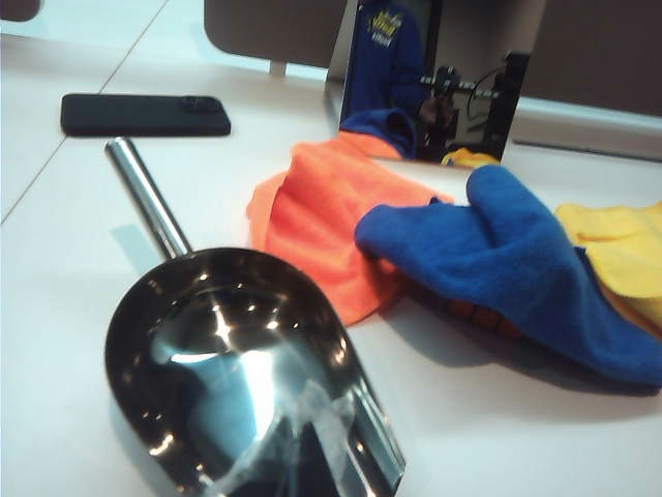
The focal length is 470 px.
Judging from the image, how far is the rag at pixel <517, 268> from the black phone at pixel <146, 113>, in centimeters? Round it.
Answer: 41
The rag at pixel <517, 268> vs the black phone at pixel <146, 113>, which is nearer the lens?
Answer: rag
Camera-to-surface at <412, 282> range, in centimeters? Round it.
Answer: 37
